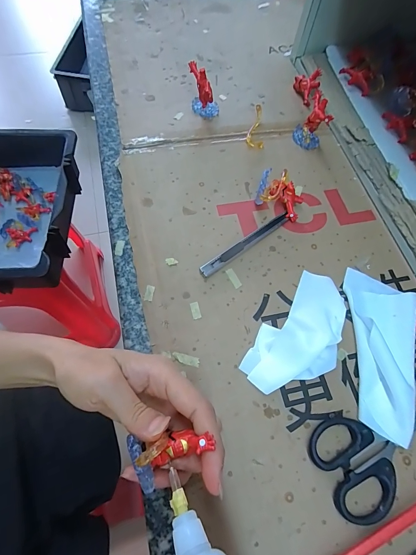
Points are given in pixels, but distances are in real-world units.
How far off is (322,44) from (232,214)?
0.33m

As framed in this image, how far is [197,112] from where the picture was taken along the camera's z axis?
38.7cm

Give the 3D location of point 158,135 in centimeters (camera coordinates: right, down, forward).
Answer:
(-6.0, -17.3, 36.4)

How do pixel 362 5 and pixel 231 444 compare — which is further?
pixel 362 5

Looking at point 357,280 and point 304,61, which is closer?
point 357,280

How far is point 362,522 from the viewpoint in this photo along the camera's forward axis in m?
0.21

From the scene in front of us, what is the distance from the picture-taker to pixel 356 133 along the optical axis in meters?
0.38

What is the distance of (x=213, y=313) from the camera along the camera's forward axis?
275 millimetres

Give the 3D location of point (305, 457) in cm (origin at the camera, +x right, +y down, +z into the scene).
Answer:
(7.6, 13.9, 23.1)

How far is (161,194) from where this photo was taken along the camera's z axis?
0.33 m

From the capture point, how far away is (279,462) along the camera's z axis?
22.8 cm

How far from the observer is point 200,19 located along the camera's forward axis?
0.49 meters

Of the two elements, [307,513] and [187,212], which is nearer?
[307,513]

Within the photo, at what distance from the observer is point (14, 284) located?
0.51 meters

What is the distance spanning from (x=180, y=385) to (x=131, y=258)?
6.13 inches

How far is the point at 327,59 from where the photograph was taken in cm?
43.7

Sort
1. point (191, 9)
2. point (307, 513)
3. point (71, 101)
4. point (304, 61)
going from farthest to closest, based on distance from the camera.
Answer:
point (71, 101) → point (191, 9) → point (304, 61) → point (307, 513)

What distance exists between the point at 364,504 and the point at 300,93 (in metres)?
0.47

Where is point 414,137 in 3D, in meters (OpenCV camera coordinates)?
(0.249, -0.169, 0.360)

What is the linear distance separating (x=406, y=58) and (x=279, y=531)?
1.981ft

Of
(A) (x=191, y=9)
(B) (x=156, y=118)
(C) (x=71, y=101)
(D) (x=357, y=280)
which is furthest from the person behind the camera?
(C) (x=71, y=101)

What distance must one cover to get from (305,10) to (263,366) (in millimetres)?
472

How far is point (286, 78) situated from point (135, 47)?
23.0 centimetres
